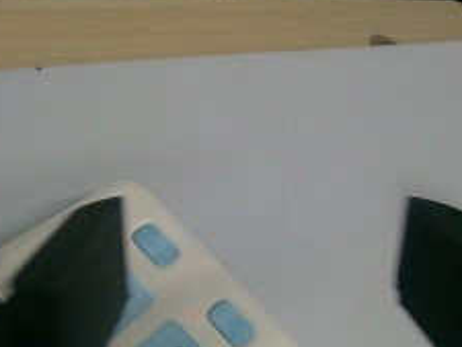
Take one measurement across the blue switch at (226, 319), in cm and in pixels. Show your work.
True size ≈ 1.9 cm
Endpoints: (213, 306), (249, 342)
Apparent size = √((249 - 213)² + (342 - 306)²) = 51 px
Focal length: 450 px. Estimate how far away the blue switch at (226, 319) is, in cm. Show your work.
Depth = focal length × true size / apparent size = 450 × 1.9 / 51 = 16.8 cm
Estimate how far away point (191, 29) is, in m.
0.348
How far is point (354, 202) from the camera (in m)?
0.275
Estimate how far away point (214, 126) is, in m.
0.265
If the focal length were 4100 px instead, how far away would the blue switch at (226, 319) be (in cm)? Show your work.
Depth = focal length × true size / apparent size = 4100 × 1.9 / 51 = 152.7 cm
